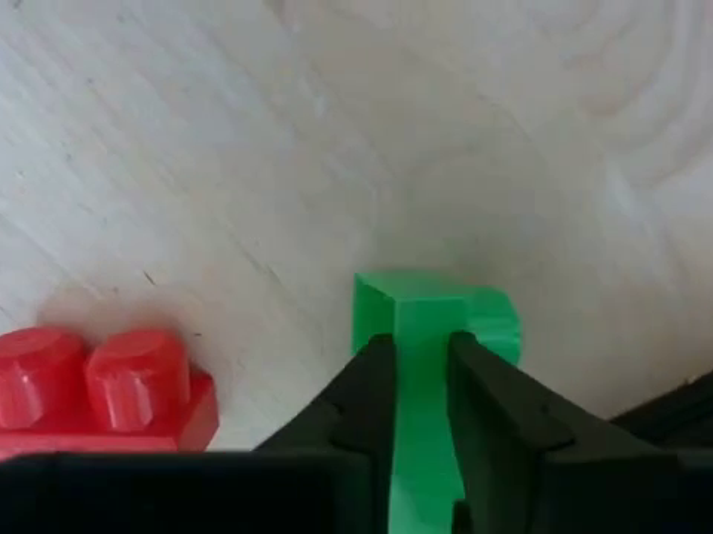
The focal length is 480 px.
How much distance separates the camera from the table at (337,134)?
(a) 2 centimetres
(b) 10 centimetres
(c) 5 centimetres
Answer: (b)
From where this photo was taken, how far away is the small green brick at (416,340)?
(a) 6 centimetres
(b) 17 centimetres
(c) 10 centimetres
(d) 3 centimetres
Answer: (c)
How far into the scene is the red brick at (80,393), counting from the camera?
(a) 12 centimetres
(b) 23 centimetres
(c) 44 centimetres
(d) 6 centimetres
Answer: (a)
